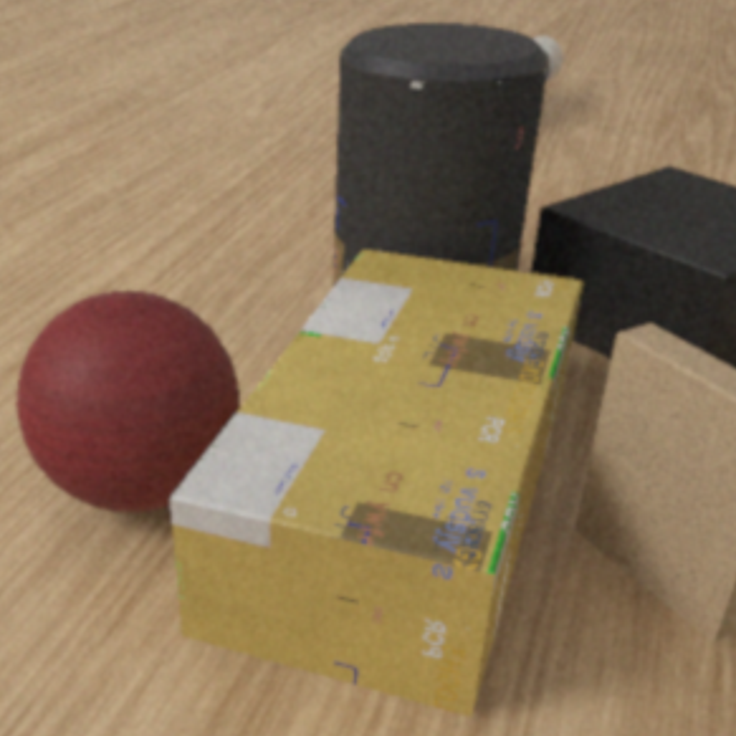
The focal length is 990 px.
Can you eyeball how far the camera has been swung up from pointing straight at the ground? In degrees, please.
61
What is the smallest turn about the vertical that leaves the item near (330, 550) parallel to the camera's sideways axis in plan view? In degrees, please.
74
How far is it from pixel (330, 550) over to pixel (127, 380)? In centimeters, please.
8
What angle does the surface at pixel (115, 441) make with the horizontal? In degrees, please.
77
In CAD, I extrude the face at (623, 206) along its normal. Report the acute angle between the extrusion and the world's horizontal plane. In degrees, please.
90
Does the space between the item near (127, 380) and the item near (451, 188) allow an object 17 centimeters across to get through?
No.
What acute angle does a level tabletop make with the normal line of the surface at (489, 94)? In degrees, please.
0
